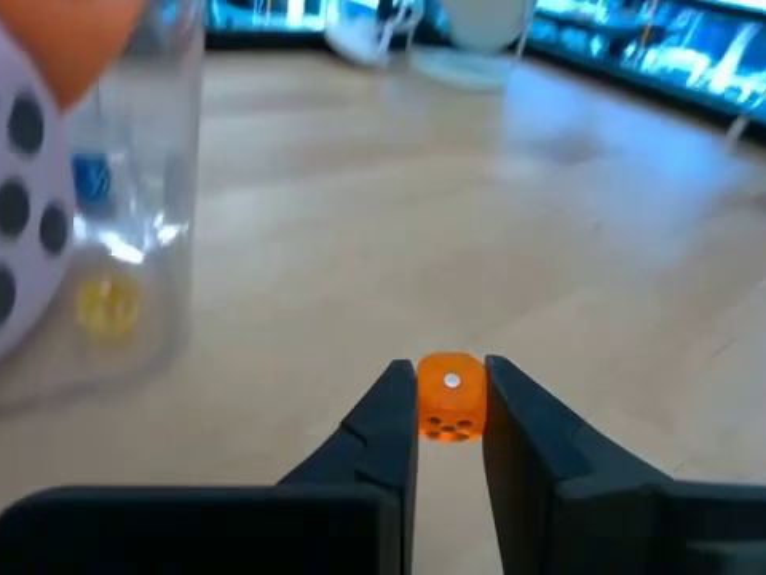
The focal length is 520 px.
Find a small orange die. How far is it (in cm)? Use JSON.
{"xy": [450, 400], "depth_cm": 9.9}
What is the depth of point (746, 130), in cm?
58.8
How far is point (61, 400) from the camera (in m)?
0.14
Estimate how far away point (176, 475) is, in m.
0.13
